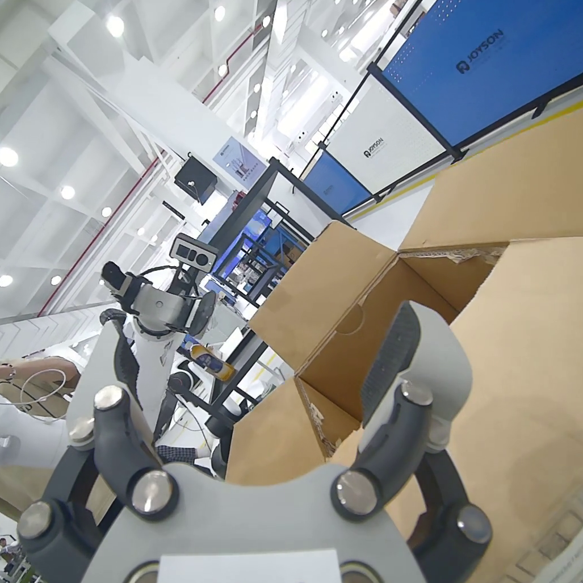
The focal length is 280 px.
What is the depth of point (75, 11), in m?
2.831
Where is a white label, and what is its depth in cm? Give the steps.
Position in the image: (294, 571)
Edges: (159, 571), (339, 571)
Size in the image = 339 − 159 = 180 px
Physical size ≈ 3.1 cm
Depth = focal length × physical size / size in the image = 280 × 3.1 / 180 = 4.8 cm
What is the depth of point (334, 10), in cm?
453.1
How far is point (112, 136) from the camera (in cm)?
430.1
